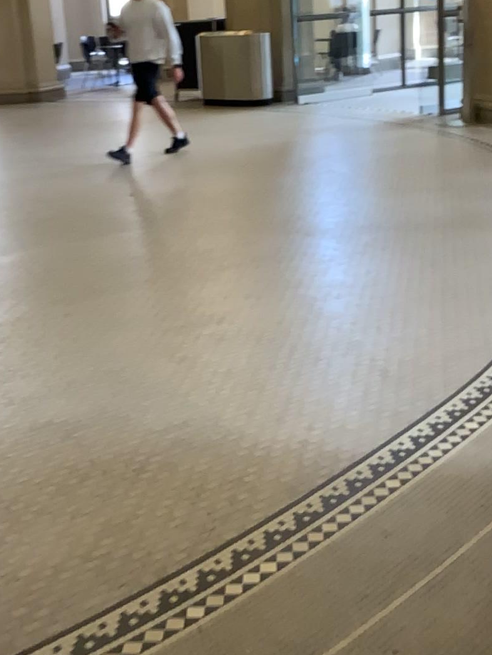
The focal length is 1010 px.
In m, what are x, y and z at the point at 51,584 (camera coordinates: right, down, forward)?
(-0.50, 0.66, 2.66)

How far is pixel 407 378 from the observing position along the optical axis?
385 cm

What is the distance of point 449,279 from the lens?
16.1 ft

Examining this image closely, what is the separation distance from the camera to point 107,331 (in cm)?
458

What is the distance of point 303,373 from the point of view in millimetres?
3981

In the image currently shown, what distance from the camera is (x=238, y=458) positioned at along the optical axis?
10.9ft

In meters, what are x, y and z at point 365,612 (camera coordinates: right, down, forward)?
(0.28, 0.67, 2.48)

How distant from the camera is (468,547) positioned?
8.95 ft

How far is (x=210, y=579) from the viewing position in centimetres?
264

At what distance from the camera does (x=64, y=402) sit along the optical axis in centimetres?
384

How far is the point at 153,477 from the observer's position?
10.5 feet
